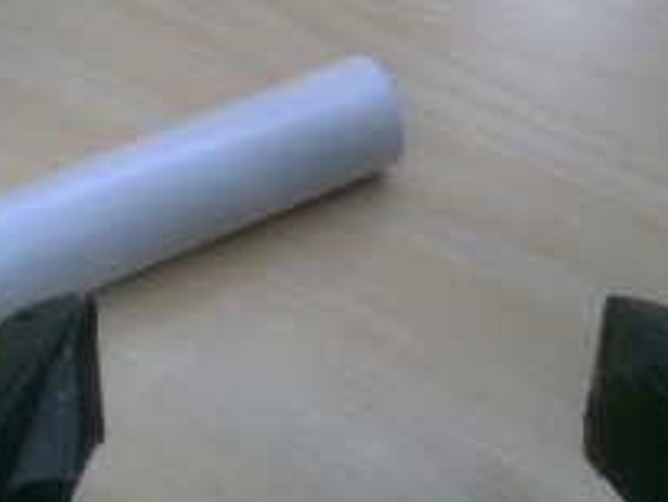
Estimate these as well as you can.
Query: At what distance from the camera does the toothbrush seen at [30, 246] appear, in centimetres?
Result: 13.7 centimetres
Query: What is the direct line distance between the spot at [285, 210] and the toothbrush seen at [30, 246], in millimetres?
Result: 56 millimetres
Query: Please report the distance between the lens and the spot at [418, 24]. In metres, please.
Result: 0.200 metres
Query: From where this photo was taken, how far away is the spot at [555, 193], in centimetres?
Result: 17.0 centimetres
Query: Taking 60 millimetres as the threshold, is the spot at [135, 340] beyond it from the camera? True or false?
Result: true
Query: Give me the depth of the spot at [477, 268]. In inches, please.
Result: 6.2 inches
